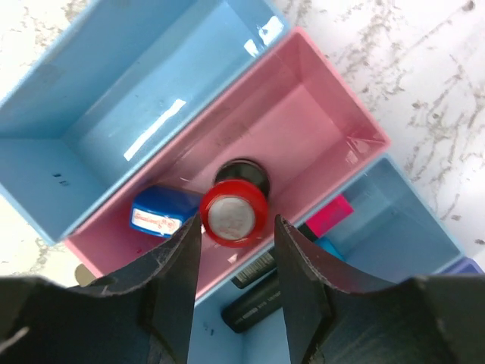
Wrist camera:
Tell me if the round red cap would slide into a 70 millimetres opening without touching the sides. Return a boolean. Answer: True
Compare the depth of the pink bin seen at (292, 117) and the round red cap; which is closer to the camera? Answer: Looks like the round red cap.
Could you tell me how far apart the light blue bin seen at (137, 67) and the bare marble seen at (410, 57) really are? Answer: About 192 millimetres.
